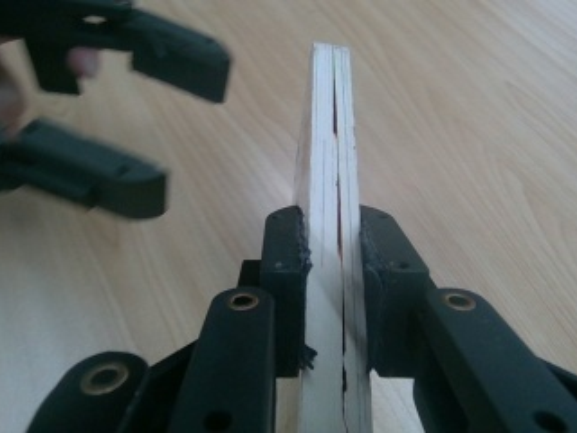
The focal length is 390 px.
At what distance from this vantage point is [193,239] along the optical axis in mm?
231

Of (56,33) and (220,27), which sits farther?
(220,27)

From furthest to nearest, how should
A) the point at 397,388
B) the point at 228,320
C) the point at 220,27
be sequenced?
the point at 220,27 → the point at 397,388 → the point at 228,320

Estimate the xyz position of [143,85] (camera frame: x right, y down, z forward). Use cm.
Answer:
(-10.6, -9.6, 28.8)

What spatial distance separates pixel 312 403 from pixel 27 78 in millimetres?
330

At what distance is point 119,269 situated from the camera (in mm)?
224

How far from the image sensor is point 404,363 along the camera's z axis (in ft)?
0.253

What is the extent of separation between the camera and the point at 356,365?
7.5cm

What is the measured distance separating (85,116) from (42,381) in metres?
0.174

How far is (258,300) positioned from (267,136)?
0.206 metres

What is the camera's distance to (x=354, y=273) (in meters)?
0.084

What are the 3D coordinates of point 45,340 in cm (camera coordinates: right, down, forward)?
(-12.8, 6.5, 20.7)

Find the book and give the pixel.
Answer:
(327, 181)

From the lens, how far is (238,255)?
226 mm

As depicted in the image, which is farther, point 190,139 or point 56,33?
point 190,139

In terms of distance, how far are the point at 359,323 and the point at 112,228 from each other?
7.79 inches

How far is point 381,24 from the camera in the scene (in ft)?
1.024

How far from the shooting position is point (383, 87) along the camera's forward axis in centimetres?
28.1
